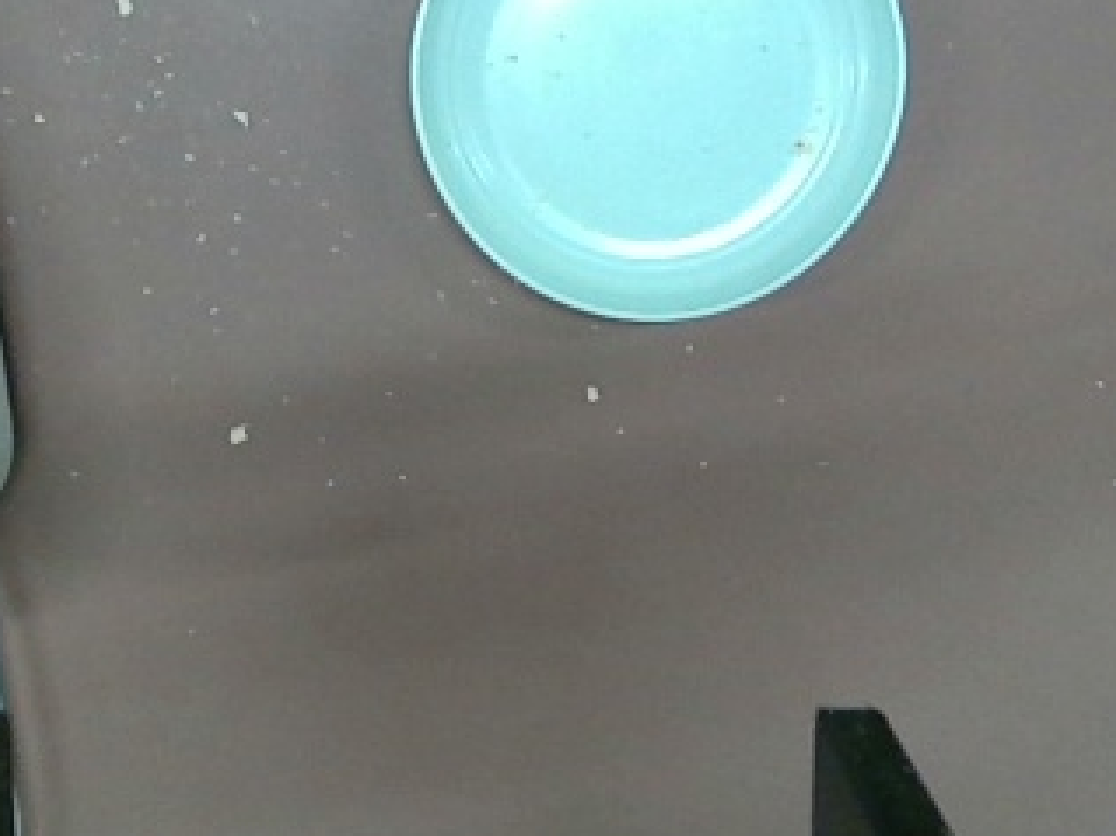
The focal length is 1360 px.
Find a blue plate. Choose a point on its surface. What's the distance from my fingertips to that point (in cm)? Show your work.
Where the fingertips would meet: at (419, 737), depth ≈ 16.4 cm
Blue plate: at (659, 33), depth ≈ 56.1 cm
Forward = object depth − fingertip depth = 56.1 − 16.4 = 39.7 cm
Right of the fingertips ≈ 7.4 cm
Down from the fingertips ≈ -14.1 cm
Straight-line distance = √(forward² + right² + down²) = √(39.7² + 7.4² + (-14.1)²) = 42.8 cm
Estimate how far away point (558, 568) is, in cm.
59.5
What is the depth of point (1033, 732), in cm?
61.3
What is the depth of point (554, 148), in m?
0.566
